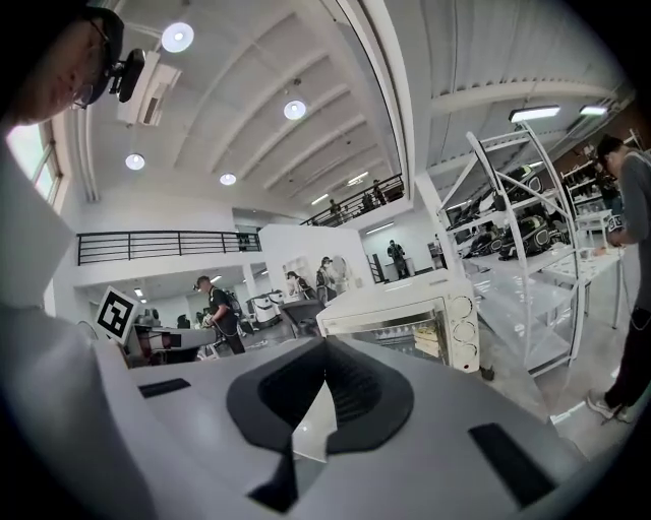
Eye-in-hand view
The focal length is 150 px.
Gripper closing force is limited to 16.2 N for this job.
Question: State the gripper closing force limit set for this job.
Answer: 16.2 N

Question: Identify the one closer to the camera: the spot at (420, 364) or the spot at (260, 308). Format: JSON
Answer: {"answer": "spot at (420, 364)"}

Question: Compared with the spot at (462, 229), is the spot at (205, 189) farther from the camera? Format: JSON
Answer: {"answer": true}

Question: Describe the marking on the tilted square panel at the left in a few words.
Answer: Black-and-white blocky fiducial marker

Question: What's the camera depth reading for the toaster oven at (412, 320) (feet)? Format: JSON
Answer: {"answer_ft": 1}

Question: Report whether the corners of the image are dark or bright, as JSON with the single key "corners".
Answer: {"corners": "dark"}

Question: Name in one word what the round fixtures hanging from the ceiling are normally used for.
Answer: Lighting

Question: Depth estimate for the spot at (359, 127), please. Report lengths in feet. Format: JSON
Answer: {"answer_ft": 14}

